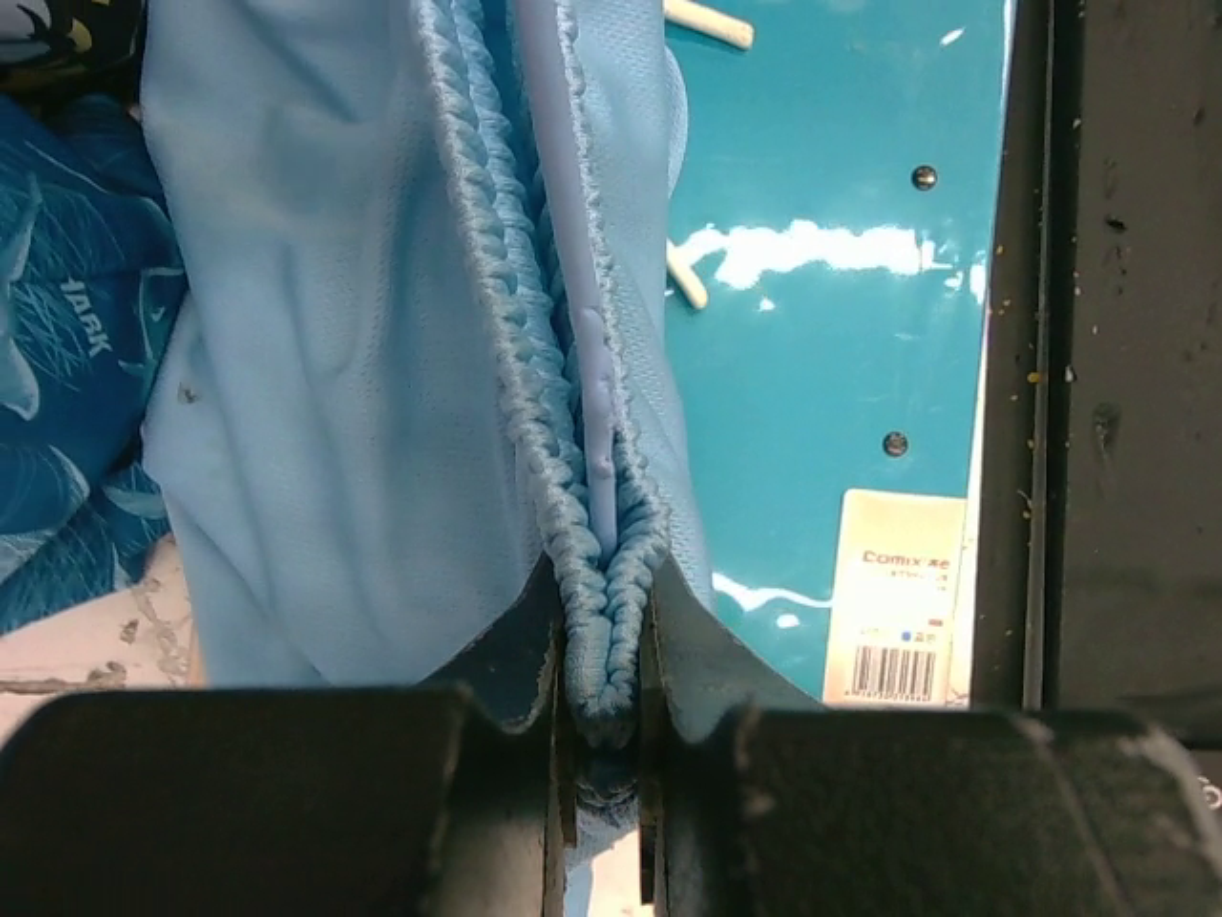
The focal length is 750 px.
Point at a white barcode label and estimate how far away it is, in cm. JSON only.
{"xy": [892, 677], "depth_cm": 24.3}
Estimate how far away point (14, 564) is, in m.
0.223
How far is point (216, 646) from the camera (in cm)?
22.2
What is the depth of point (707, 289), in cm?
23.9
